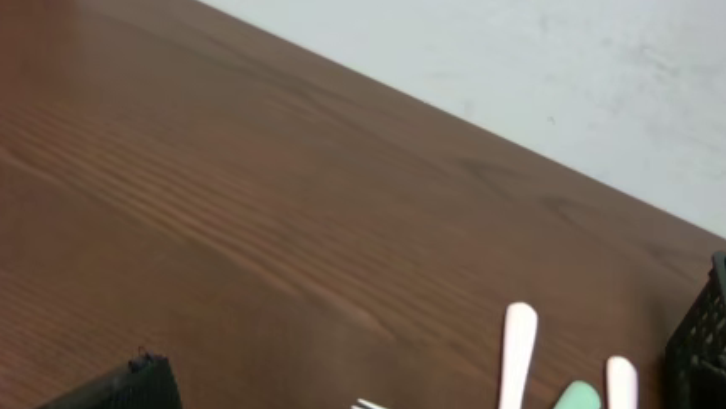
How far off is the spot at (635, 406) from whoever took this picture, in millimetres? No need to be exact. Format: JSON Answer: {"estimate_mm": 347}
What's the camera depth reading for the spot at (520, 377), in millimetres? No need to be exact. Format: JSON Answer: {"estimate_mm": 338}
Of the spot at (21, 136) and the spot at (623, 61), which is a longer way from the camera? Format: JSON Answer: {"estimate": "spot at (623, 61)"}
What is the depth value of the spot at (693, 338), in millimetres? No need to be exact. Format: JSON Answer: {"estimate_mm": 343}
Compare the spot at (323, 386) with the spot at (566, 90): which one is closer to the camera? Format: JSON Answer: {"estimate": "spot at (323, 386)"}
